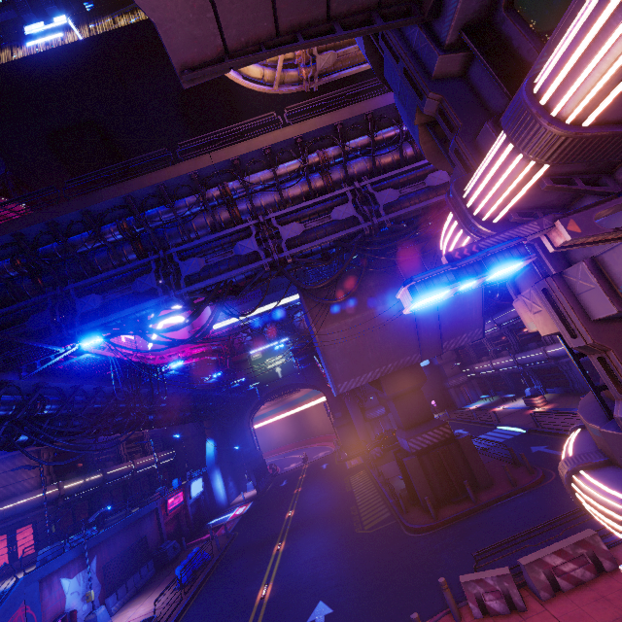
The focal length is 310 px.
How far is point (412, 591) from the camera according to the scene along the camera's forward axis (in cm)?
1158

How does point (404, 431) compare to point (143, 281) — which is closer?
point (143, 281)

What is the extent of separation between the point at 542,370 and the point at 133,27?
3233 inches

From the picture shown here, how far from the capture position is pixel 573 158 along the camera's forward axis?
10.6 ft

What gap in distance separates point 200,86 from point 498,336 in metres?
65.2

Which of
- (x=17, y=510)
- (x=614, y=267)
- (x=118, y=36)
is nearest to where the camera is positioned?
(x=614, y=267)

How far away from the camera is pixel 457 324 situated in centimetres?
1888

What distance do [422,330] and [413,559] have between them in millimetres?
11041

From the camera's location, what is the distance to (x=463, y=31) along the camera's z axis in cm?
483

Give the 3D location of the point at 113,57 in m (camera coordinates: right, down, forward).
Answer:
(-33.84, -43.32, 53.22)

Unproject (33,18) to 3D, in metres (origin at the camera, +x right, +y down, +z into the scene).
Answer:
(-59.94, -63.09, 67.19)

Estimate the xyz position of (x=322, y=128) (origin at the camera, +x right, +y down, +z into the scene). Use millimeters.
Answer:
(512, -8340, 14234)

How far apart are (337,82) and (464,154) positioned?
7058 centimetres

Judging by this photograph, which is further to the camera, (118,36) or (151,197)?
(118,36)

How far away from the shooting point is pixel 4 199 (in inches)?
1226

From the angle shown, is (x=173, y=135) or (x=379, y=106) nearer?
(x=379, y=106)

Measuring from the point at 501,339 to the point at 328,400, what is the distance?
84.8ft

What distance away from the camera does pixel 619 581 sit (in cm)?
855

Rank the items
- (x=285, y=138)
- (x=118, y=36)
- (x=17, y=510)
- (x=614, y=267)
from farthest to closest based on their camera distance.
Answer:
(x=118, y=36)
(x=17, y=510)
(x=285, y=138)
(x=614, y=267)

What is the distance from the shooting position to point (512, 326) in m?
33.7

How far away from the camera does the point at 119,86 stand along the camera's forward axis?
177ft

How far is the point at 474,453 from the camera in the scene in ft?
57.4

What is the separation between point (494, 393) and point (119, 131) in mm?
78773
